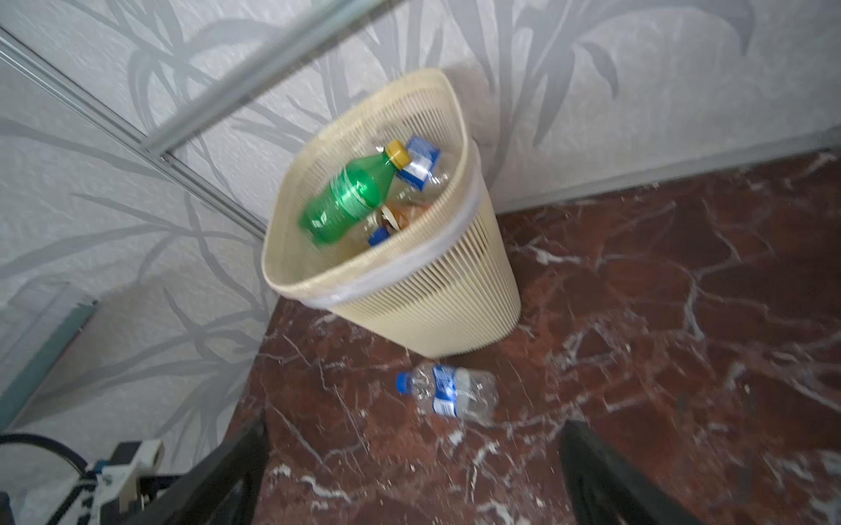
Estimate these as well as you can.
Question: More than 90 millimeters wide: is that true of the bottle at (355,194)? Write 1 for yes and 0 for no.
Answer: 0

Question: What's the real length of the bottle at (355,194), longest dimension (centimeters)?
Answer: 15.7 centimeters

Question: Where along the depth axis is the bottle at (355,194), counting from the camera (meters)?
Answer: 0.336 meters

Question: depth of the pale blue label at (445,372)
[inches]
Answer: 16.5 inches

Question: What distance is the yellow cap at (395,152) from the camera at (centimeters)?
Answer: 35.2 centimeters

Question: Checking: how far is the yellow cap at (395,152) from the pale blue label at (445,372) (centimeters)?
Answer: 28.6 centimeters

